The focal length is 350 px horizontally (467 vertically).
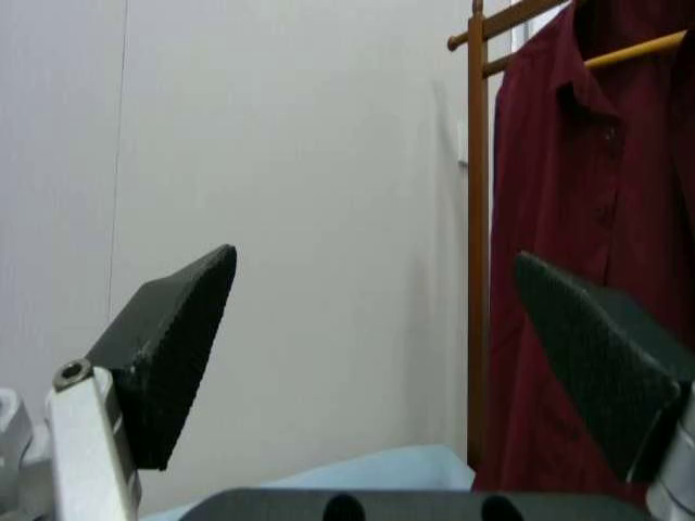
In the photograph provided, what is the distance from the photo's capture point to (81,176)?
527mm

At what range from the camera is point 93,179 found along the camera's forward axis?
535mm

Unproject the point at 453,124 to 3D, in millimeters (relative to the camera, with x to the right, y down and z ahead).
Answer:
(314, -300, 1001)

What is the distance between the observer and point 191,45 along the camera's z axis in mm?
592

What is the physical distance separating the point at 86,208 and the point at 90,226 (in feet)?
0.067

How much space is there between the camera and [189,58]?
23.25 inches

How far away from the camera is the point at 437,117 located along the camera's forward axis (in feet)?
3.149

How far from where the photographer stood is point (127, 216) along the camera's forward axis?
533 millimetres

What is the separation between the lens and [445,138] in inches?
38.60

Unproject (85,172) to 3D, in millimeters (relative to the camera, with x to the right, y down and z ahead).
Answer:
(-393, -105, 529)

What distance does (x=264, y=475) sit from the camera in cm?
64.8

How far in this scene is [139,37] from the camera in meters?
0.548

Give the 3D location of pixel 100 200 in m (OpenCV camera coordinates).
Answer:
(-0.375, -0.074, 0.537)
